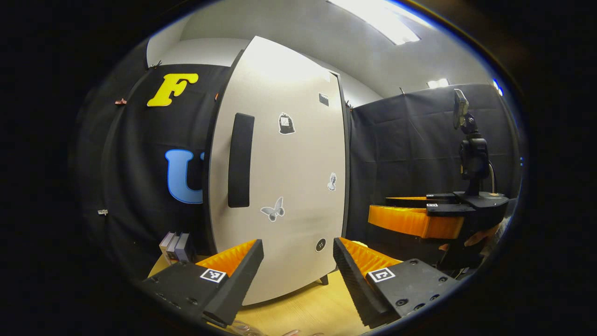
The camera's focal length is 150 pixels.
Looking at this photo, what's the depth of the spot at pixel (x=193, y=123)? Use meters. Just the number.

0.632

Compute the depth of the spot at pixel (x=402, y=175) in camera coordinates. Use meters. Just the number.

0.963

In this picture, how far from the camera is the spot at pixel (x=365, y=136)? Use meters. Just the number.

1.271

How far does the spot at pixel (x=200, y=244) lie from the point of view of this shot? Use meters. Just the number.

0.576

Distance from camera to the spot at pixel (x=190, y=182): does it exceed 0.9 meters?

no

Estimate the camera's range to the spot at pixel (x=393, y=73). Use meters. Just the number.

1.321

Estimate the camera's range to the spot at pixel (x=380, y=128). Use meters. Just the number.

1.140

